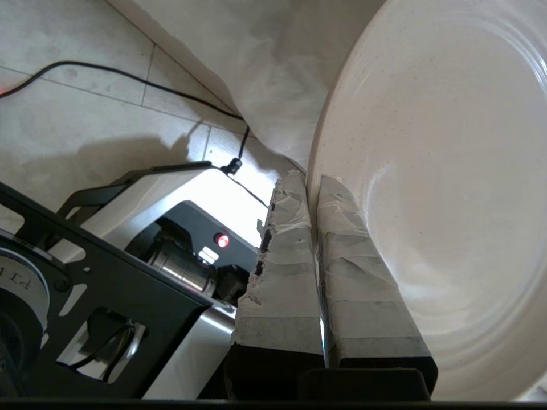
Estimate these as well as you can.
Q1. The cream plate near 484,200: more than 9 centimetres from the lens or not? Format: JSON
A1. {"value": true}

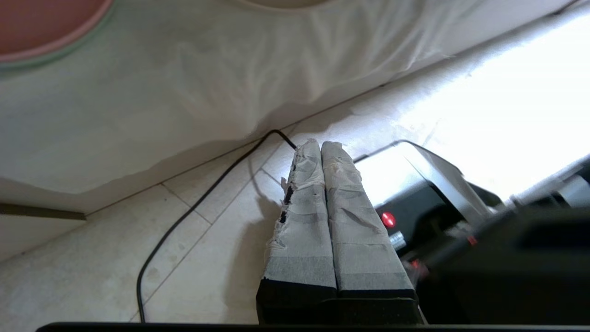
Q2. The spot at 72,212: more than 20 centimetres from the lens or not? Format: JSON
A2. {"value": true}

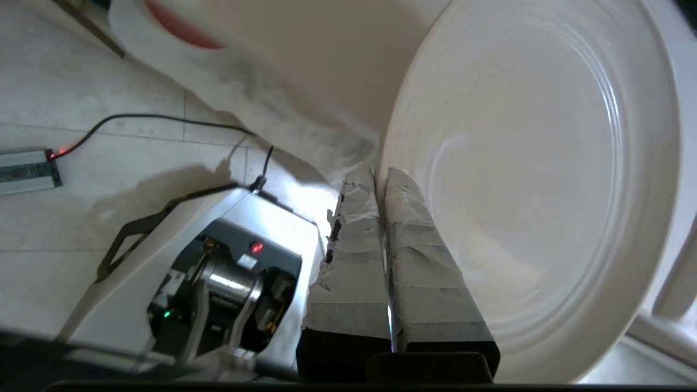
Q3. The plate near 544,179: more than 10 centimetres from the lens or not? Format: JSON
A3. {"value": true}

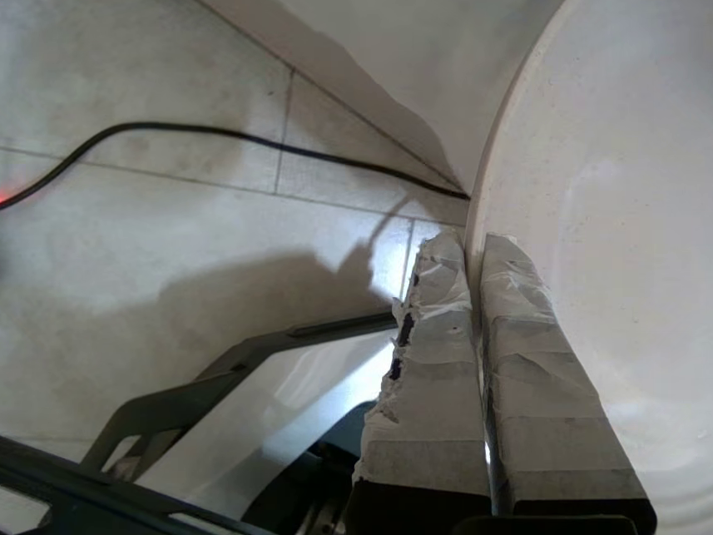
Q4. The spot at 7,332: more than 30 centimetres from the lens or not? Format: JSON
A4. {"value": true}

